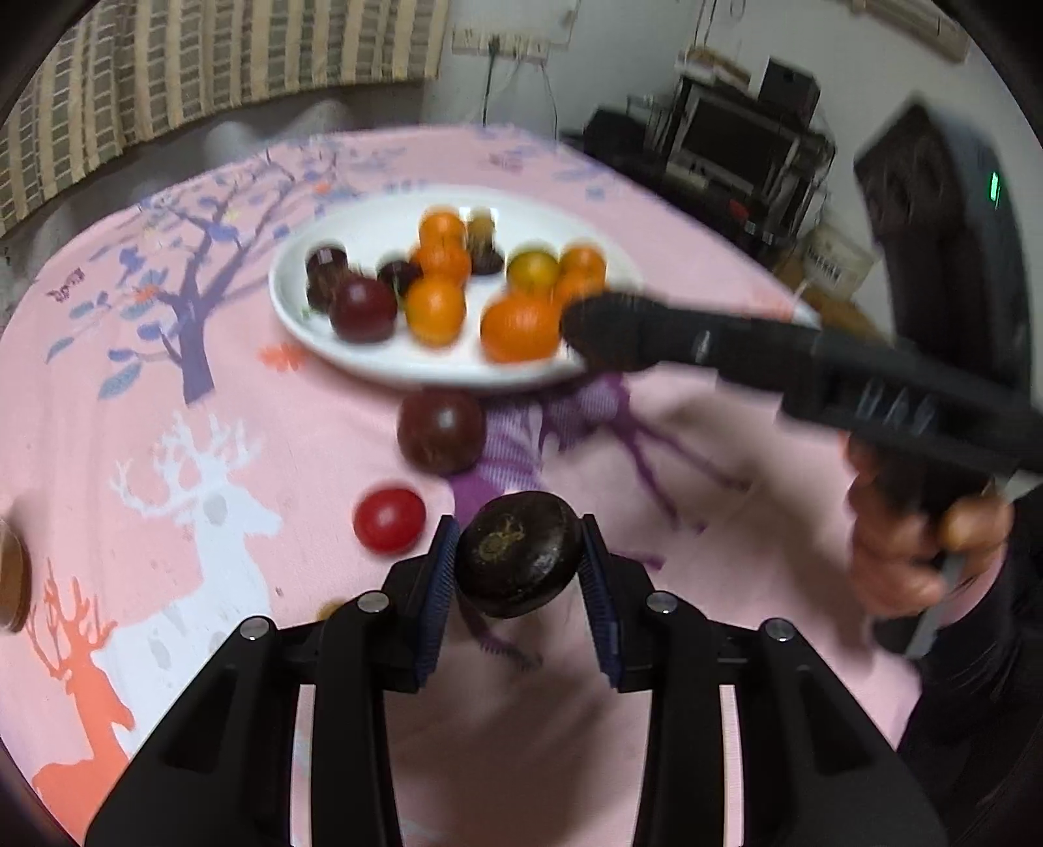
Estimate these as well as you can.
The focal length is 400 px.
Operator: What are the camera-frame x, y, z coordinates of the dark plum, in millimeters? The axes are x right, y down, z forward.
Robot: [-30, 1, 165]
